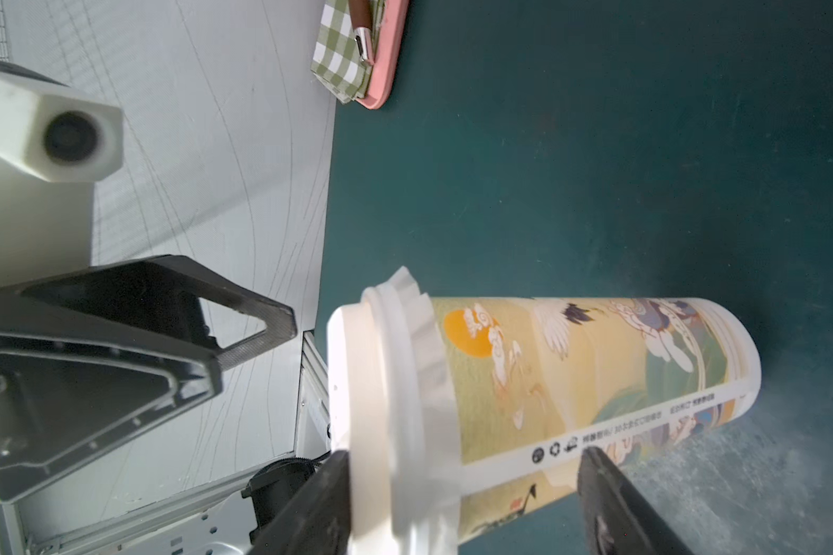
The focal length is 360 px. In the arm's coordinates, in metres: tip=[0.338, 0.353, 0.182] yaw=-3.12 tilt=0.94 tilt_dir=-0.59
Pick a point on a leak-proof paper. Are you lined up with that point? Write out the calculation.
Leak-proof paper: at (435, 354)
Where the gripper would land, going straight down: (457, 474)
Offset right in the image ≈ -0.001 m
Offset up in the image ≈ 0.030 m
Image right, in the arm's axes = (cos(yaw), sin(yaw)) = (cos(-3.12), sin(-3.12)) = (-1.000, -0.022)
Image up, in the arm's axes = (-sin(yaw), cos(yaw)) = (0.022, -1.000)
Move = offset right * image right + offset up * image up = -0.001 * (-1.000, -0.022) + 0.030 * (0.022, -1.000) = (0.002, -0.030) m
Target = tip + move = (0.338, 0.353) + (0.002, -0.030) = (0.340, 0.323) m
Distance to move = sqrt(0.002^2 + (-0.030)^2) = 0.030 m
Lined up (within 0.02 m)? 0.030 >= 0.02, so no
